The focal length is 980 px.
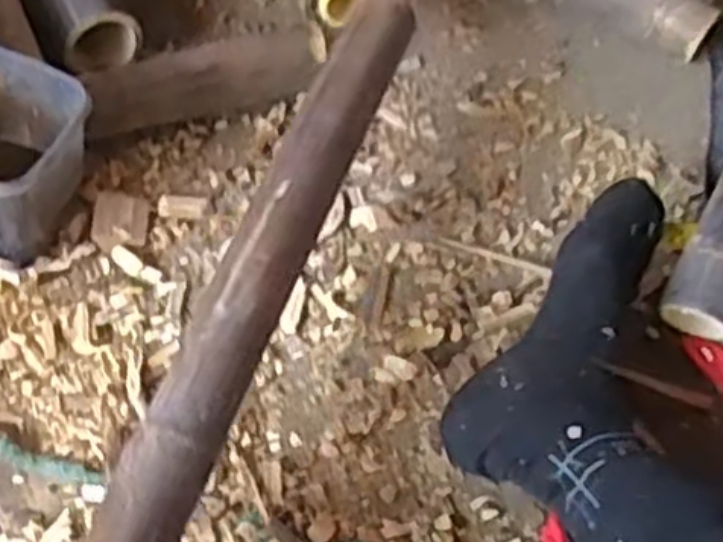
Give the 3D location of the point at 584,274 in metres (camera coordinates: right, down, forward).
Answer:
(0.152, 0.004, 0.702)

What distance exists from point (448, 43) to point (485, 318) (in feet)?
0.98

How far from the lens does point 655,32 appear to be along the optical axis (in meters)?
0.92

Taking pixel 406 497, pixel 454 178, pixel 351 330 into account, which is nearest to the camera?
pixel 406 497

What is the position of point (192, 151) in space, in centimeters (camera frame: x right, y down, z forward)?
(-14.8, -10.2, 84.5)

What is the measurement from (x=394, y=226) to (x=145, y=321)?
22.0cm

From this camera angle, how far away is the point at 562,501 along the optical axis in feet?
2.08

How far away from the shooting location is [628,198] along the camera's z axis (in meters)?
0.73

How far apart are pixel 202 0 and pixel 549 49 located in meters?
0.33

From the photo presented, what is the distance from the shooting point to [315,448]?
70.7 cm

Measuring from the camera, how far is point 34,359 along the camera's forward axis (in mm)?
711

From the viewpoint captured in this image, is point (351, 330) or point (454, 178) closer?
point (351, 330)

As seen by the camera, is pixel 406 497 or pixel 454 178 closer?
pixel 406 497

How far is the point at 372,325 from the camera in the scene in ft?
2.51

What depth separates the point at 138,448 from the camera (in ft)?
1.82

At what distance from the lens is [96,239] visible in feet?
2.53

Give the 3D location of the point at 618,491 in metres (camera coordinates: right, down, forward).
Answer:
(0.151, 0.132, 0.591)

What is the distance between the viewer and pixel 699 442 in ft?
2.41

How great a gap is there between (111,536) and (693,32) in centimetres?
67.9

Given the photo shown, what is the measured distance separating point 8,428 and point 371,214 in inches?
13.34

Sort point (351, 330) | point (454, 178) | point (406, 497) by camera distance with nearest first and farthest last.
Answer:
point (406, 497) < point (351, 330) < point (454, 178)

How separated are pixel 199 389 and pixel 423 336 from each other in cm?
22.9
